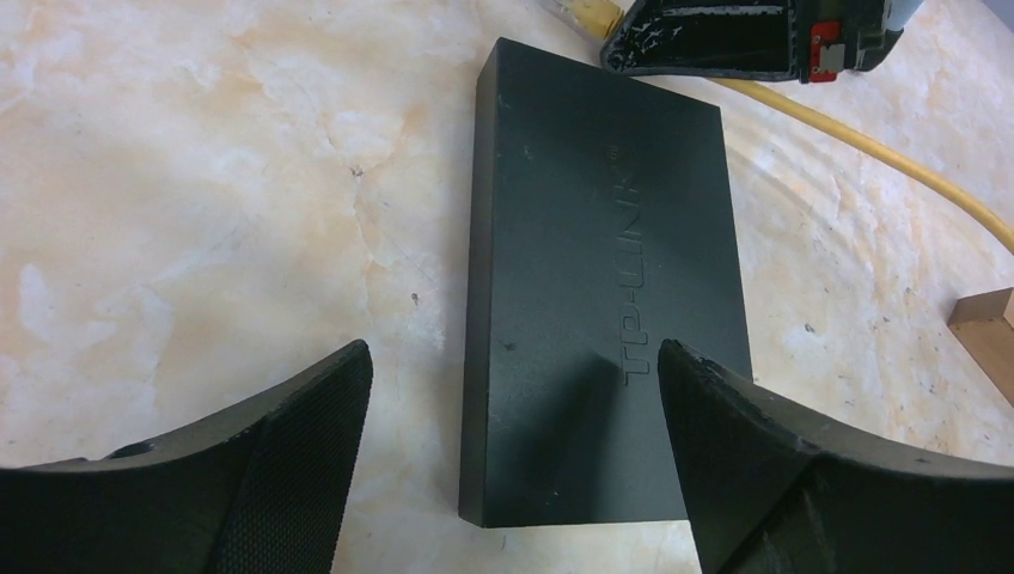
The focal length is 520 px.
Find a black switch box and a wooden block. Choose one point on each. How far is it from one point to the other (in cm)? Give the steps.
Black switch box: pixel (603, 260), depth: about 17.2 cm
Wooden block: pixel (981, 322), depth: about 26.2 cm
Offset in the image plane: about 21.2 cm
Depth offset = 26.2 - 17.2 = 9.0 cm
Distance = sqrt(offset in the image plane^2 + depth offset^2) = sqrt(21.2^2 + 9.0^2) = 23.0 cm
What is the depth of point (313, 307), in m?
0.158
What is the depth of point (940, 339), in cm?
27.0
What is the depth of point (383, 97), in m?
0.187
